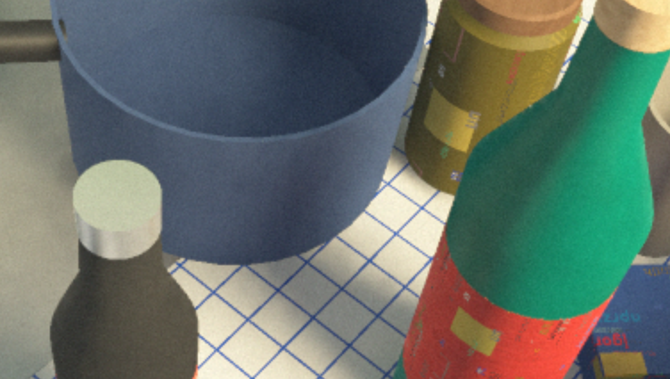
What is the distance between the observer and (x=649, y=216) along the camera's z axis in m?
0.462

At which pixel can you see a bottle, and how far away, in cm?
[125,351], 43.6 cm

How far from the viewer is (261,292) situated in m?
0.644

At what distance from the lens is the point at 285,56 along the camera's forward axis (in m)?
0.744

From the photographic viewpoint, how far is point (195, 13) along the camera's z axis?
2.468 ft

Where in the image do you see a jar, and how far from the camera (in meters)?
(492, 47), 0.592 meters
